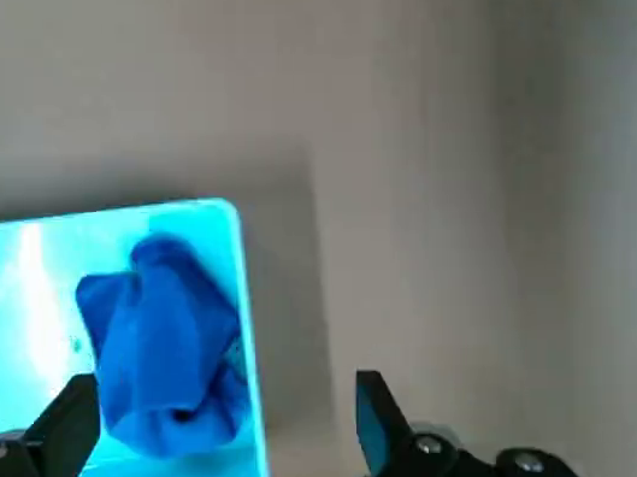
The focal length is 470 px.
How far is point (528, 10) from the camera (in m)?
0.390
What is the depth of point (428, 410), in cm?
42.0
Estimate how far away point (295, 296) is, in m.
0.409
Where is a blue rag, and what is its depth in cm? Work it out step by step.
Position in the image: (163, 327)
Edges: (141, 242), (190, 453)
Size in pixels = √((190 - 141)² + (453 - 242)²) = 217 px
True size ≈ 16.8 cm
Distance = focal length · true size / size in pixels = 470 · 16.8 / 217 = 36.4 cm
